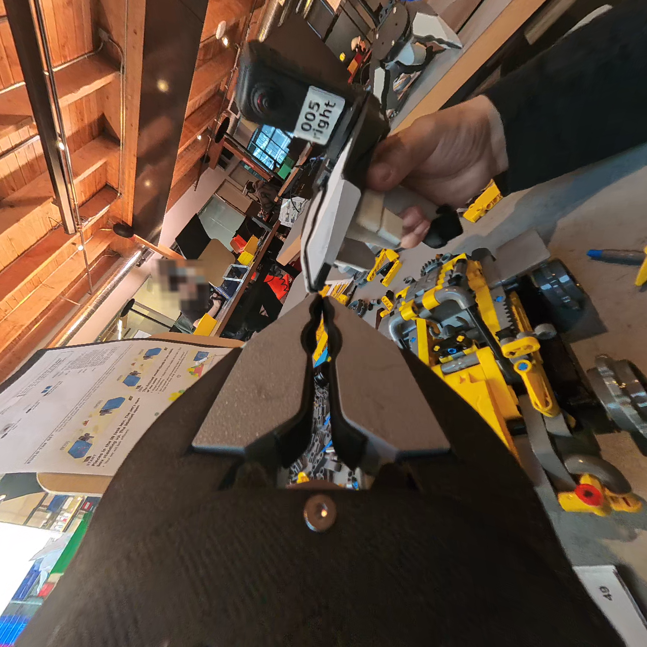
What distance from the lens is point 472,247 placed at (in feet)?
0.95

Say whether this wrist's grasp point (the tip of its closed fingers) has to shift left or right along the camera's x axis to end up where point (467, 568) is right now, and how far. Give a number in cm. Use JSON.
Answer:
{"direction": "right", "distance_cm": 2.3}

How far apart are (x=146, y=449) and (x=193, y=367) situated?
540mm

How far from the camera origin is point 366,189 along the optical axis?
178mm

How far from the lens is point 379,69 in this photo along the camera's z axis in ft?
1.62

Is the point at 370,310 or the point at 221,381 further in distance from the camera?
the point at 370,310

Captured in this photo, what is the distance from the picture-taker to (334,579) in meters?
0.04

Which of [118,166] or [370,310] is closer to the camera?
[370,310]

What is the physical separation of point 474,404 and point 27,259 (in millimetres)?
6437

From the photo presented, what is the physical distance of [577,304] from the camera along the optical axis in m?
0.17

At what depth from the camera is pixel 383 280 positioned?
0.39m

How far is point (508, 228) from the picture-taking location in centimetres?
26.2

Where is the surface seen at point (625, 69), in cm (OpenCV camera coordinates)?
(19.2, -16.2, 17.3)

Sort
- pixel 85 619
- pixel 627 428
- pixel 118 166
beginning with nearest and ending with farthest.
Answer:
pixel 85 619 < pixel 627 428 < pixel 118 166

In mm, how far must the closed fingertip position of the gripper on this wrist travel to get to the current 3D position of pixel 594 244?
200

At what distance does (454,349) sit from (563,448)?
0.07 meters

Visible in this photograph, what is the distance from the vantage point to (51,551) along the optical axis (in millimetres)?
1436

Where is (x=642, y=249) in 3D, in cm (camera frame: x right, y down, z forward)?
(19.6, -4.6, 16.7)

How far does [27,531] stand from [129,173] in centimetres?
563.9

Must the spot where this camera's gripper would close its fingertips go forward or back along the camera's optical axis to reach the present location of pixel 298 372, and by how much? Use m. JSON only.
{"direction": "back", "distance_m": 0.066}

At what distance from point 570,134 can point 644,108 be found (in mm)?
39

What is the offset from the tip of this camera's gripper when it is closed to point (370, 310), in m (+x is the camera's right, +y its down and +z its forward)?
(0.068, -0.003, 0.241)

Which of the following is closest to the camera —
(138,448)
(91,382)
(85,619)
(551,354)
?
(85,619)

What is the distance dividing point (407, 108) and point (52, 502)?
622.4cm

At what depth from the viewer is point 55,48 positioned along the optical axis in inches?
114.83

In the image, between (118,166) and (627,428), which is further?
(118,166)

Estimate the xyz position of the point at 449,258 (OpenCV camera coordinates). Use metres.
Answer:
(0.098, -0.050, 0.211)
